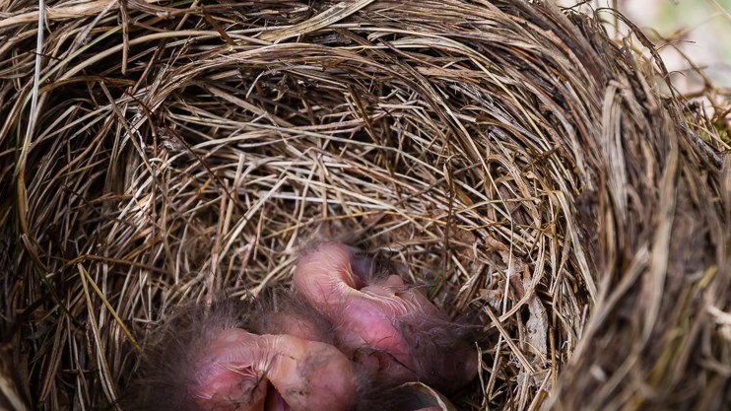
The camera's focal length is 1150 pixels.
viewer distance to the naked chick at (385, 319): 21.1 cm
